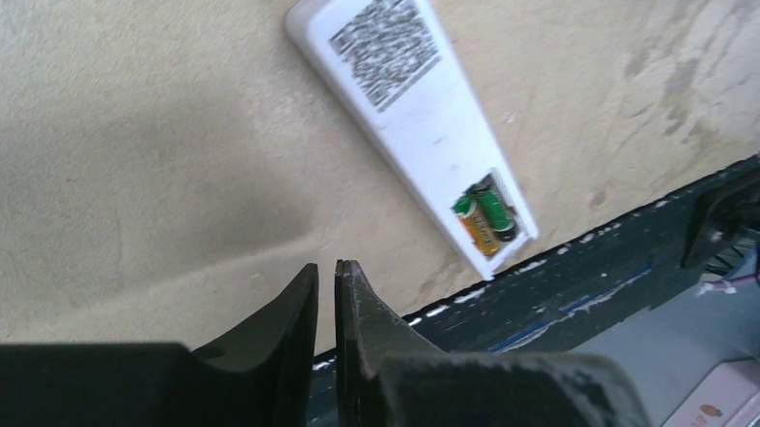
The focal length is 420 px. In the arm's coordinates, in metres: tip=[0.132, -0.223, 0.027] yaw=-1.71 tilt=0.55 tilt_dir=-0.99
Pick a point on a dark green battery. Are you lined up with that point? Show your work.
Dark green battery: at (486, 196)
Going straight down, the gripper lands at: (311, 235)
Gap right in the picture: about 0.069 m
Gap up in the picture: about 0.012 m
Picture right, in the arm's axes = (cos(yaw), sin(yaw)) = (cos(-1.71), sin(-1.71)) = (-0.139, -0.990)
Picture up, in the arm's axes = (-sin(yaw), cos(yaw)) = (0.990, -0.139)
Move = gap right * picture right + gap up * picture up = 0.069 * (-0.139, -0.990) + 0.012 * (0.990, -0.139) = (0.002, -0.070) m
Goal = tip + move = (0.132, -0.223) + (0.002, -0.070) = (0.134, -0.293) m
Distance to move = sqrt(0.002^2 + (-0.070)^2) = 0.070 m
Lined up (within 0.02 m)? 0.070 >= 0.02, so no
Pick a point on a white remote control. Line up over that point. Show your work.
White remote control: at (367, 33)
Going straight down, the gripper lands at: (311, 235)
Gap right in the picture: about 0.009 m
Gap up in the picture: about 0.078 m
Picture right, in the arm's axes = (cos(yaw), sin(yaw)) = (cos(-1.71), sin(-1.71)) = (-0.139, -0.990)
Picture up, in the arm's axes = (-sin(yaw), cos(yaw)) = (0.990, -0.139)
Move = gap right * picture right + gap up * picture up = 0.009 * (-0.139, -0.990) + 0.078 * (0.990, -0.139) = (0.076, -0.020) m
Goal = tip + move = (0.132, -0.223) + (0.076, -0.020) = (0.208, -0.243) m
Distance to move = sqrt(0.076^2 + (-0.020)^2) = 0.079 m
Lined up already (within 0.02 m)? 0.079 >= 0.02, so no
